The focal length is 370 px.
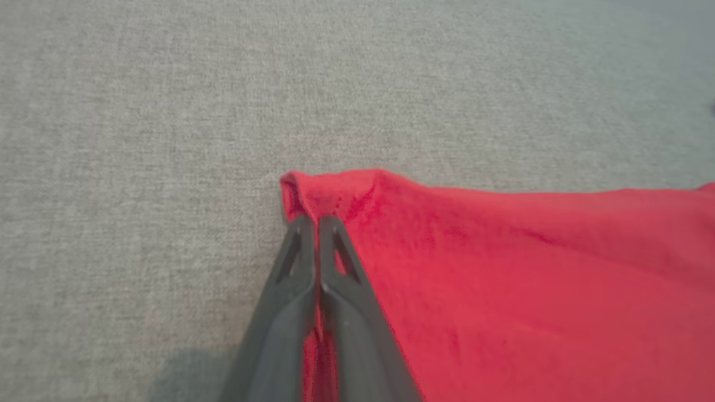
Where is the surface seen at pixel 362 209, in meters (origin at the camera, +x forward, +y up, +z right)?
(0.117, -0.003, 0.001)

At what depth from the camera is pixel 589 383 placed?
10.7cm

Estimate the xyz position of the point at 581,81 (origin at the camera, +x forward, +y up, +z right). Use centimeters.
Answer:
(19.6, 6.2, 11.6)

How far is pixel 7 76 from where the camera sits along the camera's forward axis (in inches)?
4.23

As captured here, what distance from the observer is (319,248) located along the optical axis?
8.9 centimetres

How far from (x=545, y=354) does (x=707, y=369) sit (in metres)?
0.061

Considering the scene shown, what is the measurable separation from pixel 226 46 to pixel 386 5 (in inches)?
3.60

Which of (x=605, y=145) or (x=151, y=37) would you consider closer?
(x=151, y=37)

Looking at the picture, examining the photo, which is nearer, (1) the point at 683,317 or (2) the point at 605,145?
(1) the point at 683,317

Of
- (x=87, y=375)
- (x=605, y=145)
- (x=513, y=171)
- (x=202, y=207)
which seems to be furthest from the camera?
(x=605, y=145)

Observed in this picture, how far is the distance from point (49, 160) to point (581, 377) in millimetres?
166

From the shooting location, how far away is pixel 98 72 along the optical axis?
0.118m

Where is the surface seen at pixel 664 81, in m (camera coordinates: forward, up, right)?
(0.228, 0.072, 0.185)

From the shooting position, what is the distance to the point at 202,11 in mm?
148

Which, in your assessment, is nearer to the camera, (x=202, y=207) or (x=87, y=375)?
(x=87, y=375)

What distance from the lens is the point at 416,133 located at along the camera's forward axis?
0.143 metres

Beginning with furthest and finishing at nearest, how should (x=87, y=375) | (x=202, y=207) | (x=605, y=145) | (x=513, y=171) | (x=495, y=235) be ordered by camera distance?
(x=605, y=145) → (x=513, y=171) → (x=495, y=235) → (x=202, y=207) → (x=87, y=375)

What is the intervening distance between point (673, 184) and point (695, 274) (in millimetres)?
48

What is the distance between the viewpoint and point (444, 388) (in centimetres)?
9.7

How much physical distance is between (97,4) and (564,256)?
201 mm

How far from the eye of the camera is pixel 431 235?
120 millimetres

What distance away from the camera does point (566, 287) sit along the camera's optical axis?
124 millimetres

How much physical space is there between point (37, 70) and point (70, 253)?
0.071m
